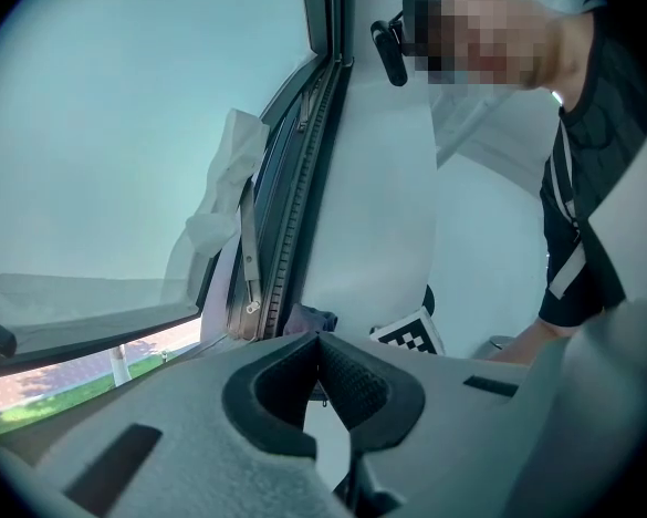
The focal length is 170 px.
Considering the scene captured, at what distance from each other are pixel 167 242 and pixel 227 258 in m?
0.15

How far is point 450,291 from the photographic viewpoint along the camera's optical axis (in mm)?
1140

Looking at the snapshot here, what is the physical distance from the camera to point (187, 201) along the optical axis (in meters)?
0.21

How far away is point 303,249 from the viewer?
1.092 feet

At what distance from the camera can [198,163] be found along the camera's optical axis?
0.20 metres

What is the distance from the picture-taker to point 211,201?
23.0 cm

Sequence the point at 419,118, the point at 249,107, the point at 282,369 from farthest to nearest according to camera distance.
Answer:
the point at 419,118
the point at 249,107
the point at 282,369

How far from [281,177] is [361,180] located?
174mm

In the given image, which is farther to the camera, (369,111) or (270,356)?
(369,111)

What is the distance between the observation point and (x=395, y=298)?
12.77 inches

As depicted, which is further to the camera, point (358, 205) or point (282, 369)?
point (358, 205)

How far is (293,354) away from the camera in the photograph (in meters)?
0.08

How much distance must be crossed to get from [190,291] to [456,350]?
1.71m

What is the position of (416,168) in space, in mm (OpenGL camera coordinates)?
(222, 211, -338)

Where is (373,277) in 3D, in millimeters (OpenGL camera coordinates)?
(101, -37, -332)

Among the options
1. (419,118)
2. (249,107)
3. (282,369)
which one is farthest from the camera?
(419,118)

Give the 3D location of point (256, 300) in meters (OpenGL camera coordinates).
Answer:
(-0.125, -0.079, -0.294)

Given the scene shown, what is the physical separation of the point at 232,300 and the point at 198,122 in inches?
13.22

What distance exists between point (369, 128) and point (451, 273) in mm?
1292

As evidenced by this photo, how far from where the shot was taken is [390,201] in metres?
0.34

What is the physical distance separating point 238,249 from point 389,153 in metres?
0.41

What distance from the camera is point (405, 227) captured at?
1.092 ft

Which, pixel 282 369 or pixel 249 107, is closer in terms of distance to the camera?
pixel 282 369
